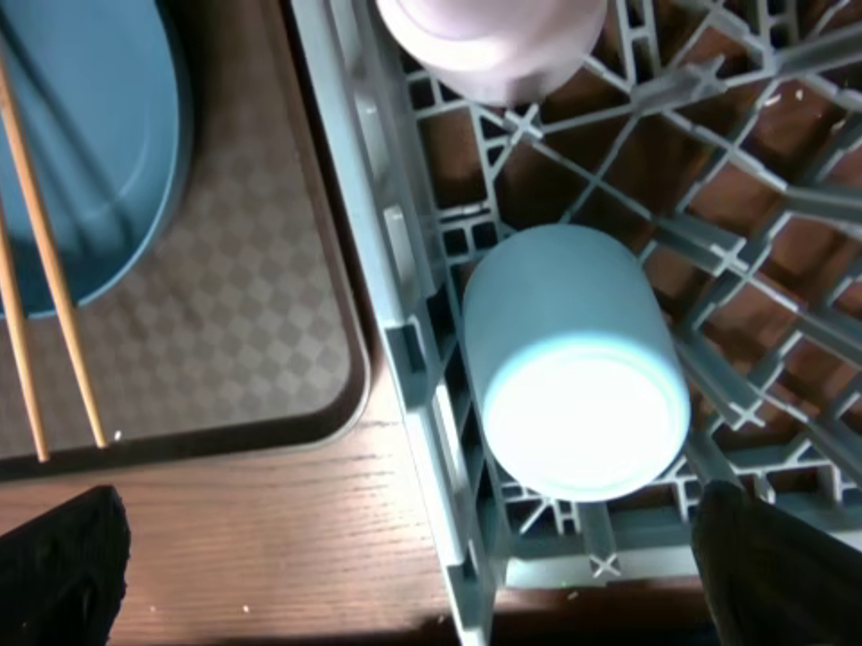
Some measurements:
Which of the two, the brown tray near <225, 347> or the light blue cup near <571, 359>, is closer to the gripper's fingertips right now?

light blue cup

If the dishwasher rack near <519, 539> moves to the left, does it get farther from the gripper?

nope

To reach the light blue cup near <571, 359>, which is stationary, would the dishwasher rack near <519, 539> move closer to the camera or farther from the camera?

closer

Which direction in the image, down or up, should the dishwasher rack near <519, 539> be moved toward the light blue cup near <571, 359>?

up

